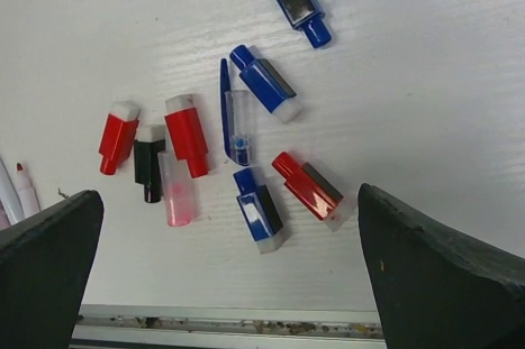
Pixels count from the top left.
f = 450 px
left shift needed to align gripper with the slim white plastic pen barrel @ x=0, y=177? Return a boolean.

true

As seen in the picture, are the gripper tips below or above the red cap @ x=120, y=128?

below

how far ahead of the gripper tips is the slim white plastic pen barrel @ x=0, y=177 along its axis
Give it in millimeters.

approximately 85 millimeters

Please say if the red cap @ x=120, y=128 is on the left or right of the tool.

left

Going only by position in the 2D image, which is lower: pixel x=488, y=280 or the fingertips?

pixel x=488, y=280

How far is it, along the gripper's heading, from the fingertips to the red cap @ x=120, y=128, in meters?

approximately 0.072 meters

